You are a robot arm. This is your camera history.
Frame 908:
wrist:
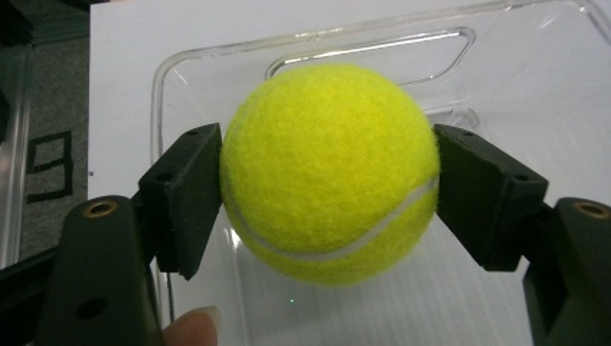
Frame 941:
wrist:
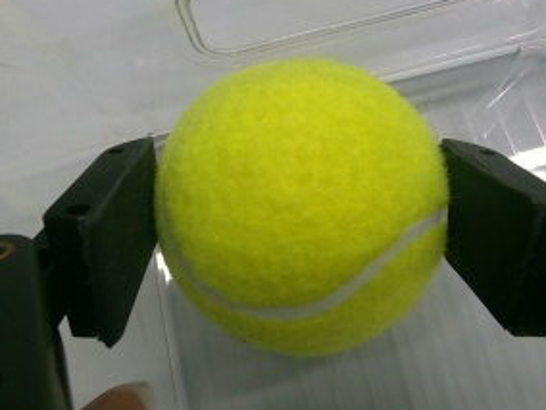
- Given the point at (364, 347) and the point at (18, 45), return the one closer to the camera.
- The closer one is the point at (364, 347).
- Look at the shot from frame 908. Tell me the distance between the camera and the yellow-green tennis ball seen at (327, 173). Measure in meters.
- Close to 0.064 metres.
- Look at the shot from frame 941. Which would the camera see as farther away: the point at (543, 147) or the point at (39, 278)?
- The more distant is the point at (543, 147).
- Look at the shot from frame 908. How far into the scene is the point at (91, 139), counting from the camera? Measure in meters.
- I'd estimate 0.180 metres.
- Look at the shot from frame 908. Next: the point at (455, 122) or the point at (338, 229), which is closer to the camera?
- I'd say the point at (338, 229).
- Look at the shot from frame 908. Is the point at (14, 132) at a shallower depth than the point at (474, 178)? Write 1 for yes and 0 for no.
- 0
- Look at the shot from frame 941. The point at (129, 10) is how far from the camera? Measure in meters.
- Its depth is about 0.163 metres.
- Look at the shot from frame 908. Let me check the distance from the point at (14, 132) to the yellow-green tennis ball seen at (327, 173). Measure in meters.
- About 1.206 metres, straight-line.
